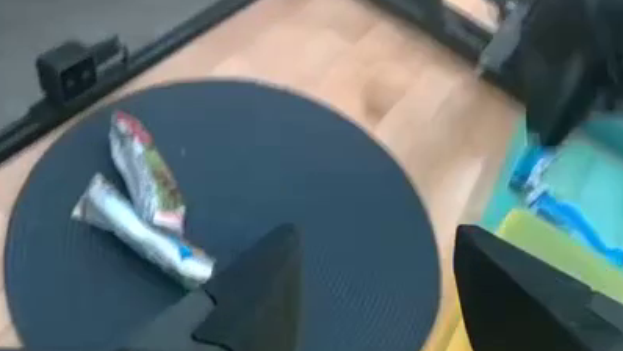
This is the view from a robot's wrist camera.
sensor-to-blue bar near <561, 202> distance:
55.7 cm
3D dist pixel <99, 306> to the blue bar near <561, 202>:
47.8 cm
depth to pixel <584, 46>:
33.1 cm
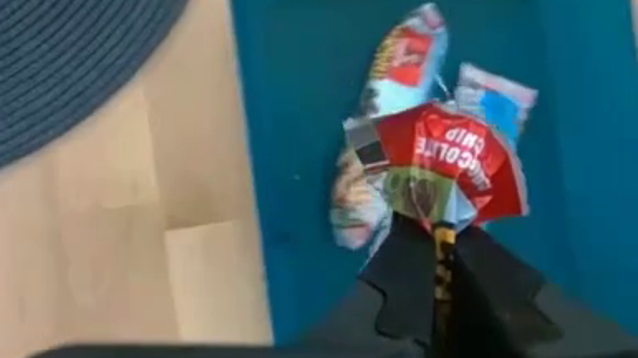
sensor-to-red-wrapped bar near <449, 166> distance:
9.0 cm
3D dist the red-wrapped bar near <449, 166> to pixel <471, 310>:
2.8 cm
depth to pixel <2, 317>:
27.4 cm
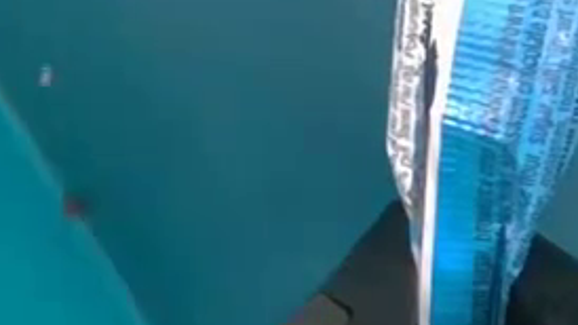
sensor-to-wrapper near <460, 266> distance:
7.1 cm
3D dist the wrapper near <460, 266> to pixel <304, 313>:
1.7 cm
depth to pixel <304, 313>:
7.1 cm
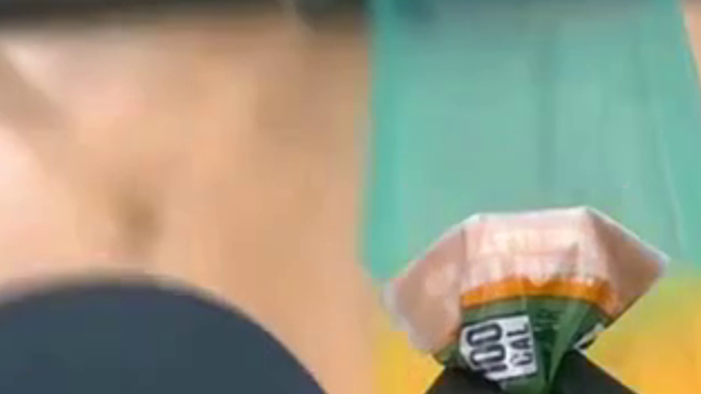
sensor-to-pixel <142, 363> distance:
42.9 cm
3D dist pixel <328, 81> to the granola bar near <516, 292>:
46.0 cm
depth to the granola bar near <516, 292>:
9.0 cm
